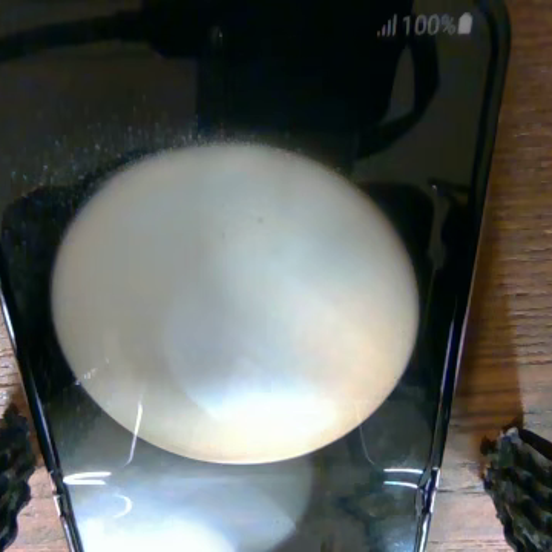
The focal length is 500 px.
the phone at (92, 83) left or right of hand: Left.
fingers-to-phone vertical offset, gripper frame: Up 6.6 centimetres.
